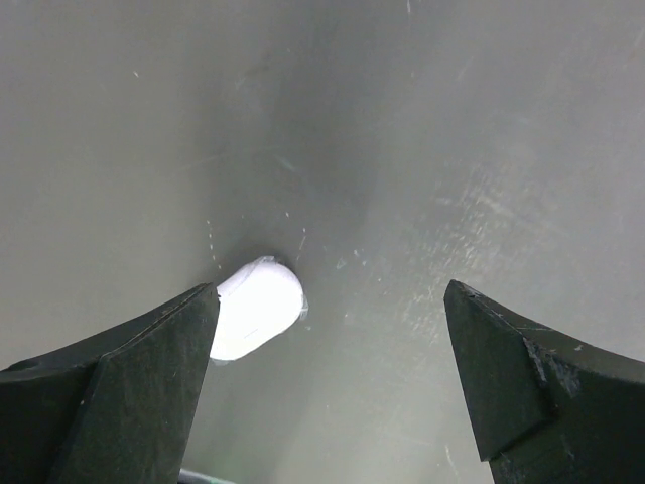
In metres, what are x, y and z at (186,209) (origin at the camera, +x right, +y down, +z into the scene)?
(-0.075, -0.018, 0.209)

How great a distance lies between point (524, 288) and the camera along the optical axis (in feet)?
0.728

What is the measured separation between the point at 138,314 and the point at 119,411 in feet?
0.525

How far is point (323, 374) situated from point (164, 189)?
0.464ft

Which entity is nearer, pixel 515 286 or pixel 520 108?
pixel 520 108

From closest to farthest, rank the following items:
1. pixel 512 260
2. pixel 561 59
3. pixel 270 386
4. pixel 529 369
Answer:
1. pixel 529 369
2. pixel 561 59
3. pixel 512 260
4. pixel 270 386

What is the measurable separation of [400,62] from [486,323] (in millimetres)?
132

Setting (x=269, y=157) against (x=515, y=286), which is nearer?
(x=269, y=157)

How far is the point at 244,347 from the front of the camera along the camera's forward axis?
0.208 meters

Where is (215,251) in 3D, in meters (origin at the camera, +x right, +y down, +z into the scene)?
(-0.062, 0.005, 0.216)

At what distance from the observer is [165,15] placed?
0.179 meters

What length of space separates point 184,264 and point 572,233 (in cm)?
21.3

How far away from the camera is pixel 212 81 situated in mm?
188

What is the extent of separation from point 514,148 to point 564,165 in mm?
28

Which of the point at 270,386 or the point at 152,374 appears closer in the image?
the point at 152,374

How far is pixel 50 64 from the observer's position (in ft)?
0.612

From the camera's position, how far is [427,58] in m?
0.184

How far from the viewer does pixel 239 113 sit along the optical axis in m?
0.193

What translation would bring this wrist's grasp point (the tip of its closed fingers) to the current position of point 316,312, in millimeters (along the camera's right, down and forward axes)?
(-7, 21, 78)

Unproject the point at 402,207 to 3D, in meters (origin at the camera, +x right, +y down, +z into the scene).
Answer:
(0.039, -0.019, 0.208)

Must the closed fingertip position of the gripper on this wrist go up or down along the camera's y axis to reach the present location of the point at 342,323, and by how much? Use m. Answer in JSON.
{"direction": "down", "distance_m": 0.028}

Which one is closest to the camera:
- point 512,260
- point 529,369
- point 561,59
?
point 529,369

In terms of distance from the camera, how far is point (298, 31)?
0.181 m

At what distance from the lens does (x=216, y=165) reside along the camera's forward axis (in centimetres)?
20.1

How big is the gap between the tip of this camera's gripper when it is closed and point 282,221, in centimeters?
7.3

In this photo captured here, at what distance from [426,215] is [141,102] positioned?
155 mm

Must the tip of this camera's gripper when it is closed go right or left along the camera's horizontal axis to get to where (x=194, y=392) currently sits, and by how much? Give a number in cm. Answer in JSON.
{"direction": "left", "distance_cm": 4.4}
